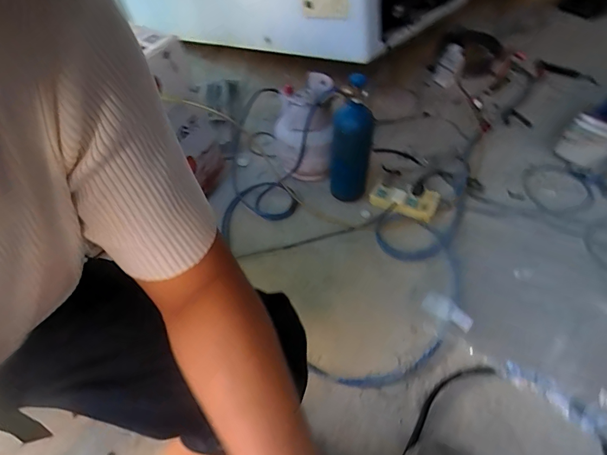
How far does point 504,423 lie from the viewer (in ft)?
2.24

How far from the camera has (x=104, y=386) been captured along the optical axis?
15.28 inches

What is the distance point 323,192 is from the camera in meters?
1.09

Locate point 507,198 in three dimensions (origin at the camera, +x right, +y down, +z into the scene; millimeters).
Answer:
(589, -84, 1053)

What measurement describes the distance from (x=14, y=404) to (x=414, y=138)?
1146 mm

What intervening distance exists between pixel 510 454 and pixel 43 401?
0.74 m

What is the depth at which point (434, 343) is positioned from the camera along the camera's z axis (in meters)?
0.78

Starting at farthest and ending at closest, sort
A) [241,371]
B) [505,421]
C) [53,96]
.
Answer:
[505,421]
[241,371]
[53,96]

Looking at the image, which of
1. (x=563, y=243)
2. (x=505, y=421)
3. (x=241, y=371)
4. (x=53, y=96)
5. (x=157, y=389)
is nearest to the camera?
(x=53, y=96)

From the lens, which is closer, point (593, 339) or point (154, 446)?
point (154, 446)

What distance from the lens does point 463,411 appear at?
714 millimetres

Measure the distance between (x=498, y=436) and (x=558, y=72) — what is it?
4.596 feet

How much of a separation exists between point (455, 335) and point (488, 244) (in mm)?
303

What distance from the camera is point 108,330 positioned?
0.38 m

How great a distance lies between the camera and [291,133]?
100.8cm

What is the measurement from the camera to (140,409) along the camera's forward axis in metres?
0.38

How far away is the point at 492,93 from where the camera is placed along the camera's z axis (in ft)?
4.35

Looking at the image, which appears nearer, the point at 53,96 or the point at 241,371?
the point at 53,96

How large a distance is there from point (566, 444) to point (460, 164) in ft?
2.47

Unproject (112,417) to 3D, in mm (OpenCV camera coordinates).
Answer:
(-215, 215, 411)

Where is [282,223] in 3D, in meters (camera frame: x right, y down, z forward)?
(-0.060, -0.010, 1.015)

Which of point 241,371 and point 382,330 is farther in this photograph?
point 382,330

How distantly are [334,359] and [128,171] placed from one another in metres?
0.67
